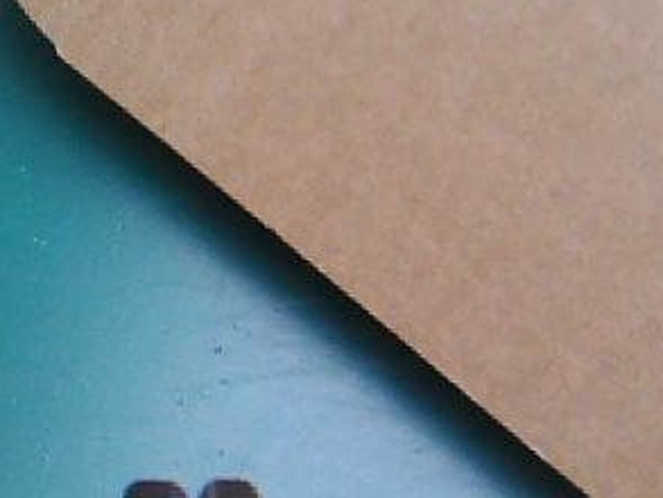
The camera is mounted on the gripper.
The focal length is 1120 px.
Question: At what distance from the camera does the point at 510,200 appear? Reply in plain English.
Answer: About 8.1 inches.

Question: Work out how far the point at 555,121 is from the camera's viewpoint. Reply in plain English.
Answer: About 7.5 inches.

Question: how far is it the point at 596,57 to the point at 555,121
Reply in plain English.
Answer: Roughly 0.5 inches in a straight line.

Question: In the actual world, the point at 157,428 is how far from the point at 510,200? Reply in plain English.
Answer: I get 3.8 inches.

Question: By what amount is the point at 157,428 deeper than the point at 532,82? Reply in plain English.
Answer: Roughly 2.3 inches.

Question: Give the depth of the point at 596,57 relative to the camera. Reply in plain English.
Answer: Roughly 7.1 inches from the viewpoint.

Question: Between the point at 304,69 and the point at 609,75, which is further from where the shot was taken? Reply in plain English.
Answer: Probably the point at 304,69.

